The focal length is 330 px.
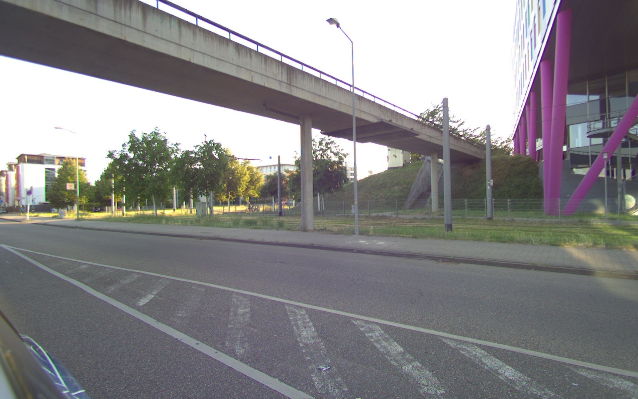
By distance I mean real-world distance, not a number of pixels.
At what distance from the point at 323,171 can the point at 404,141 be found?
949cm

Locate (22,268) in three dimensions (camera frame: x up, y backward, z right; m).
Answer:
(-1.60, -7.76, -6.83)

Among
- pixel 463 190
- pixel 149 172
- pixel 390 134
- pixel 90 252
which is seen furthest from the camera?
pixel 463 190

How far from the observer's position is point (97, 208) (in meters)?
74.2

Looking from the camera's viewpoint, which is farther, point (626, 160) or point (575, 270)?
point (626, 160)

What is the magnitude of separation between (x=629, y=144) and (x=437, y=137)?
51.8ft

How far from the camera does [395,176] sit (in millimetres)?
43775

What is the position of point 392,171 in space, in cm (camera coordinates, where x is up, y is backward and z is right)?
(363, -4567, 1077)

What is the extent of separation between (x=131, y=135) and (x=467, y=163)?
35.6 metres

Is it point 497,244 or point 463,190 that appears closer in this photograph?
point 497,244

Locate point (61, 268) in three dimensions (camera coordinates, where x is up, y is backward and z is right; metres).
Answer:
(-1.61, -7.85, -5.99)

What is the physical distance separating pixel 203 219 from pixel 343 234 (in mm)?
12909

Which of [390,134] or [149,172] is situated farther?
[149,172]

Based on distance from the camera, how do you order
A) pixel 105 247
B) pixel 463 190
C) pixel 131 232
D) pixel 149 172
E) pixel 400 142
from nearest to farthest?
pixel 105 247, pixel 131 232, pixel 400 142, pixel 149 172, pixel 463 190

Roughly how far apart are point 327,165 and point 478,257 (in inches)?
1015

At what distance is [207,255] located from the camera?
985cm

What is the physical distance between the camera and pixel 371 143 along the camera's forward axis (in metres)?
26.0

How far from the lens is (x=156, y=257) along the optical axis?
971cm

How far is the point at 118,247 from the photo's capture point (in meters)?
11.9

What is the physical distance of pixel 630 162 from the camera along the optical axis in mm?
27808

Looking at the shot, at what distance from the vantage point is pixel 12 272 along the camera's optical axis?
7412 millimetres

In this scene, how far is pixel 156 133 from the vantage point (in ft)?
91.2

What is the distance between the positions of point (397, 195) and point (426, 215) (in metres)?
12.3
